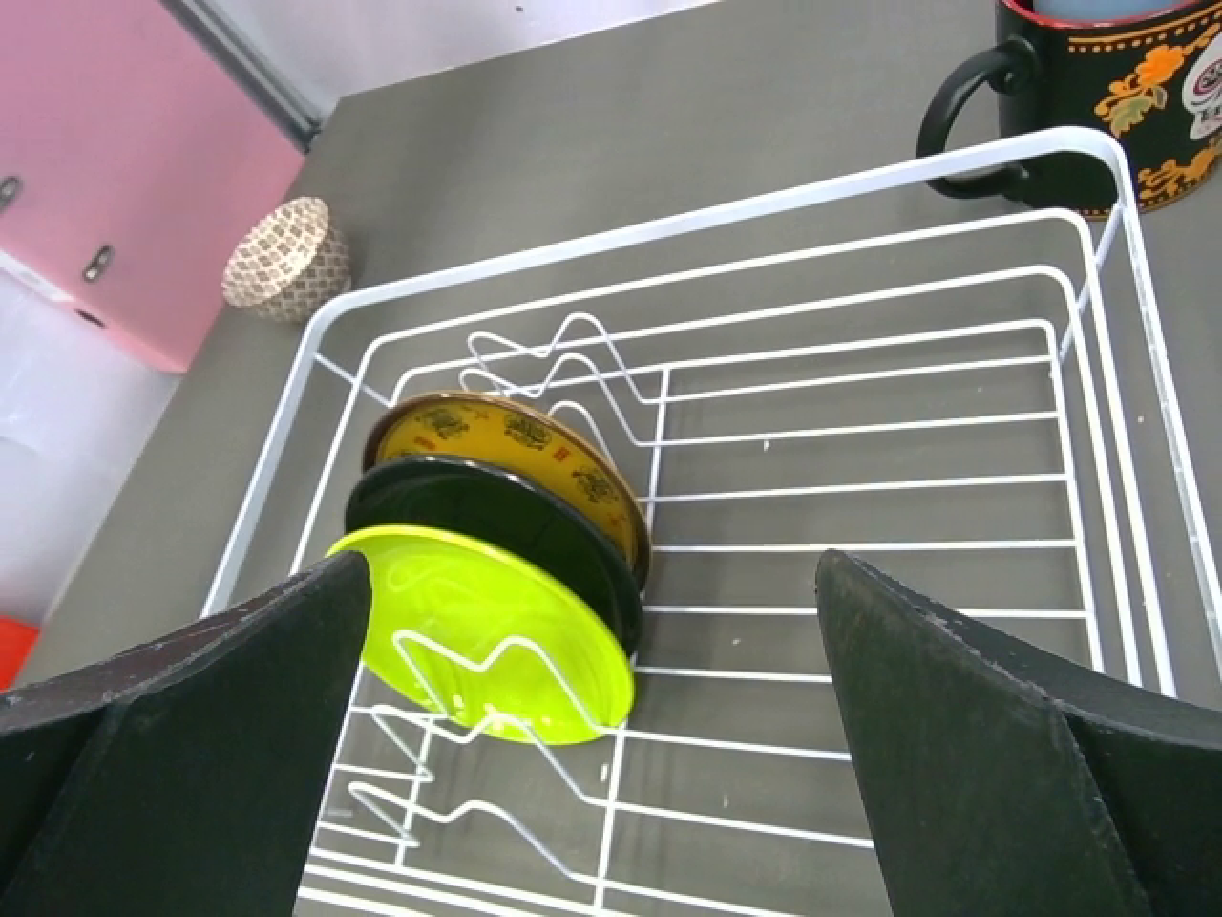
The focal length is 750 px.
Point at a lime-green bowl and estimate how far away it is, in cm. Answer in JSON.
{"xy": [451, 591], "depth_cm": 31.7}
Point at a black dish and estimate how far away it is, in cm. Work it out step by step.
Location: (482, 501)
Opposite edges: (365, 474), (639, 593)
Apparent size = √((639 - 365)² + (593 - 474)²) = 299 px
Physical size ≈ 12.9 cm
Distance = focal length · physical size / apparent size = 750 · 12.9 / 299 = 32.4 cm
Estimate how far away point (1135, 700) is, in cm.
7.8
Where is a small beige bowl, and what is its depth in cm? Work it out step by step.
Location: (287, 268)
Opposite edges: (235, 306), (337, 229)
Apparent size = √((337 - 235)² + (306 - 229)²) = 128 px
Physical size ≈ 10.3 cm
Distance = focal length · physical size / apparent size = 750 · 10.3 / 128 = 60.4 cm
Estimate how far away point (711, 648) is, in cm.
36.3
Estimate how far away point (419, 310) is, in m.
0.589
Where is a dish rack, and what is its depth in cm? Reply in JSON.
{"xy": [905, 400], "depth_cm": 37.7}
